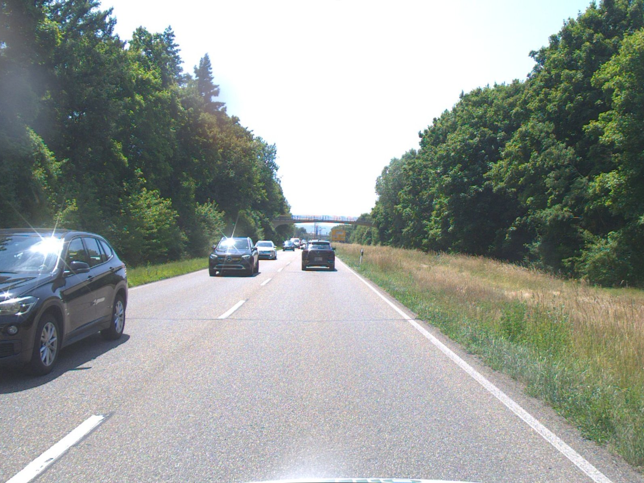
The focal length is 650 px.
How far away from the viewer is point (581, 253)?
36808 mm

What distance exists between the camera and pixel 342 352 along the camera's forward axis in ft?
29.6

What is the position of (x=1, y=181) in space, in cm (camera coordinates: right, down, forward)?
(-1031, -185, 2116)

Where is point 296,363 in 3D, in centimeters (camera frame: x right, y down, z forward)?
(-33, 147, 827)

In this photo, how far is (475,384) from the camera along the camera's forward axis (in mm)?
7016

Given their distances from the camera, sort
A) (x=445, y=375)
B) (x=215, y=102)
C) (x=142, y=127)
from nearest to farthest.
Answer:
(x=445, y=375) → (x=142, y=127) → (x=215, y=102)

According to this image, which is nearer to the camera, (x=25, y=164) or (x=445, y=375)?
(x=445, y=375)

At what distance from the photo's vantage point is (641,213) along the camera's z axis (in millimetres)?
30984

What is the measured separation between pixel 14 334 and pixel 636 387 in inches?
271

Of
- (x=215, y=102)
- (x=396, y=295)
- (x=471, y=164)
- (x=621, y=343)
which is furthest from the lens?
(x=215, y=102)

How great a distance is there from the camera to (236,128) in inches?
3108

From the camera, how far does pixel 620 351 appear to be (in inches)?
336

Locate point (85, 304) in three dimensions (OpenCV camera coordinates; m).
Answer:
(-3.11, 0.78, 8.61)

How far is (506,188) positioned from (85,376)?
46.2 metres

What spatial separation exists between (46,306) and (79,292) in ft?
1.43

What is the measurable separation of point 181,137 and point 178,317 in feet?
151

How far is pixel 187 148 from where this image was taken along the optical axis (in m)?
57.4

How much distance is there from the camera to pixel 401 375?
7.48 meters

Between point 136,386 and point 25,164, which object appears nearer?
point 136,386

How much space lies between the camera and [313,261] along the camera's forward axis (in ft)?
109

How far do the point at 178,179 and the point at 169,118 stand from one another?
18323 millimetres

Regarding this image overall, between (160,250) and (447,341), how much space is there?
101 feet
